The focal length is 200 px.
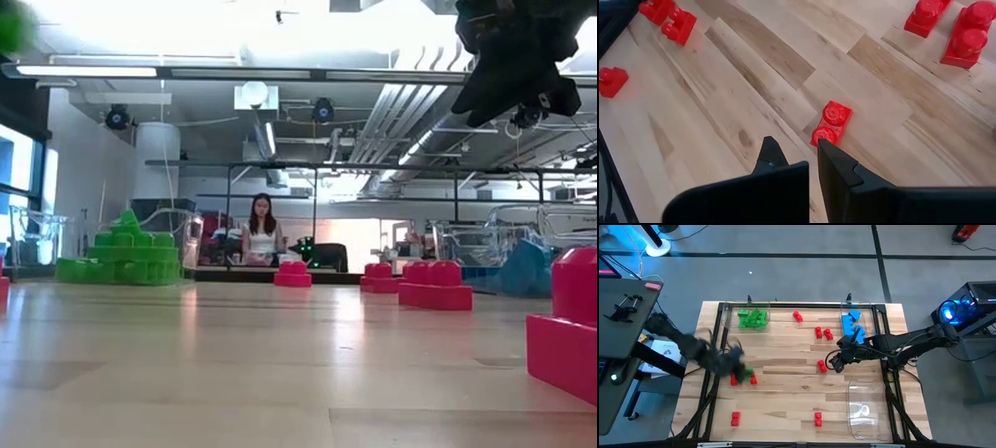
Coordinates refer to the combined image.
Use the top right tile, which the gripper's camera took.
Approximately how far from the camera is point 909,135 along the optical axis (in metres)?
0.241

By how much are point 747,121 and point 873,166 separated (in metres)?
0.195

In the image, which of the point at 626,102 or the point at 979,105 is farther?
the point at 626,102

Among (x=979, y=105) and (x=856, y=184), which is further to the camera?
(x=979, y=105)

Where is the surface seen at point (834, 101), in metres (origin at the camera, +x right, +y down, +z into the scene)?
(0.045, -0.015, 0.279)

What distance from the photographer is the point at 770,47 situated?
33.0 centimetres

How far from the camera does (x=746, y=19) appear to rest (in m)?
0.360

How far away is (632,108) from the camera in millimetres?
417

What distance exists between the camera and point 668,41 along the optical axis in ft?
1.376

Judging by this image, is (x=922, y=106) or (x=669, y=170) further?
(x=669, y=170)

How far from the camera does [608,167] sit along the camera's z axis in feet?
1.318

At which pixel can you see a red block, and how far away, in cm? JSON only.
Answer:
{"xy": [831, 123], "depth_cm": 24.6}

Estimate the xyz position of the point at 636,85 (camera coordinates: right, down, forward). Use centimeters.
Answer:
(-35.5, -5.6, 42.6)

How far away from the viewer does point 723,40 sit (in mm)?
368

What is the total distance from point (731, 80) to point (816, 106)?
0.521 feet

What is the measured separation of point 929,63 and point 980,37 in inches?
2.07

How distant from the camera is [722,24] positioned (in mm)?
377

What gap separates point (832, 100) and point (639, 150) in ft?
1.268
